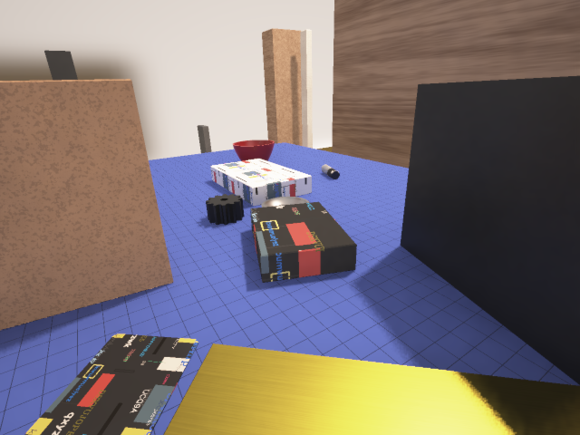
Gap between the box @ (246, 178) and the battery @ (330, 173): 6.5 centimetres
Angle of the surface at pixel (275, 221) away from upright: 90°
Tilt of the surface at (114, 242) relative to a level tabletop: 90°
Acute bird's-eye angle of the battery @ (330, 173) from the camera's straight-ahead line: 13°
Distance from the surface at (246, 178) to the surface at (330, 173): 14.5 centimetres
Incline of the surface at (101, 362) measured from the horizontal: 0°
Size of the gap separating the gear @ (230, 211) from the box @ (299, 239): 2.7 centimetres
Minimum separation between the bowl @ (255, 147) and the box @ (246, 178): 3.6 centimetres
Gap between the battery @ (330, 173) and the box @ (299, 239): 17.3 centimetres
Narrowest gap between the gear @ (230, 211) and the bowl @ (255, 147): 23.0 centimetres
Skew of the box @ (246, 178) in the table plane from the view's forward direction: 31°
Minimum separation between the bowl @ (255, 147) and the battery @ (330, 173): 11.9 centimetres
